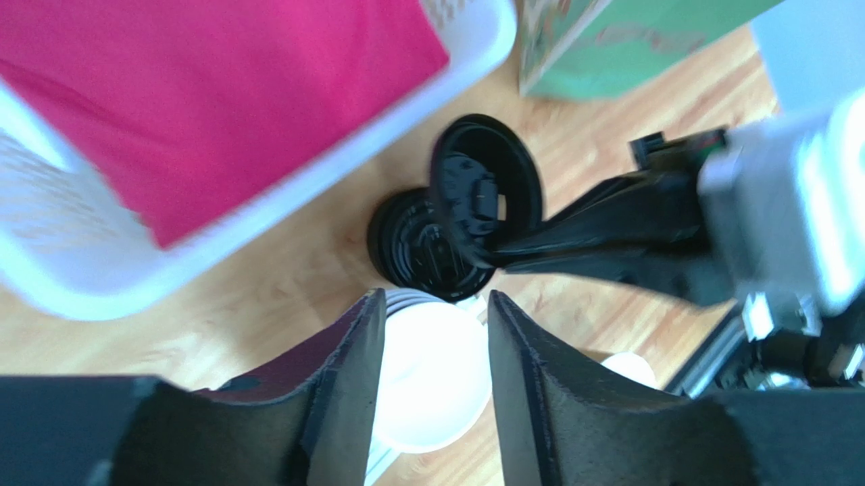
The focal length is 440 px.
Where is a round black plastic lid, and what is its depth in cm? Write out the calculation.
Position in the image: (415, 258)
Edge pixels: (380, 205), (461, 300)
Span in pixels = √((461 - 380)² + (300 - 205)²) = 125 px
Actual span ≈ 10.0 cm
Depth = focal length × actual span / span in pixels = 440 × 10.0 / 125 = 35.2 cm
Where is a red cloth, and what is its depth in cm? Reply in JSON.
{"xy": [199, 92], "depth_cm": 25.8}
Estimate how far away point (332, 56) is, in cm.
29.1
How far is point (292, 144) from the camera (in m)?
0.281
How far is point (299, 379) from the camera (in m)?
0.076
